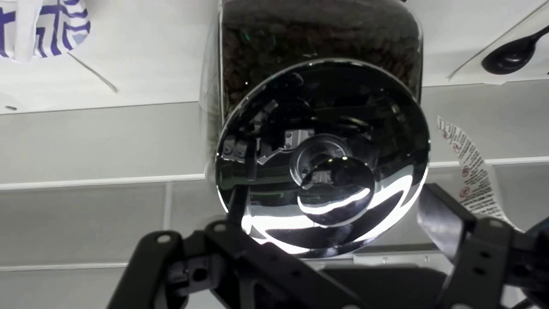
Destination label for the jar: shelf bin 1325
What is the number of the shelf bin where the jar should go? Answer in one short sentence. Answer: The jar should go in shelf bin 1325.
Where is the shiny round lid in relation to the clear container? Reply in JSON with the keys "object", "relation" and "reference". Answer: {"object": "shiny round lid", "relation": "on", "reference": "clear container"}
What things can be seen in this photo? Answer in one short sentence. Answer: There is a clear jar of dark brown contents with a shiny lid, a black spoon-like item, a blue and white patterned item, a strip of printed paper and a black gripper.
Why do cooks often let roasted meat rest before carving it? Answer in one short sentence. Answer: Resting helps the meat hold on to its juices when it is cut.
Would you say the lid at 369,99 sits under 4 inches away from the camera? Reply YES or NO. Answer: NO
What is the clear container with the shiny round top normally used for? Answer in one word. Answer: Storage
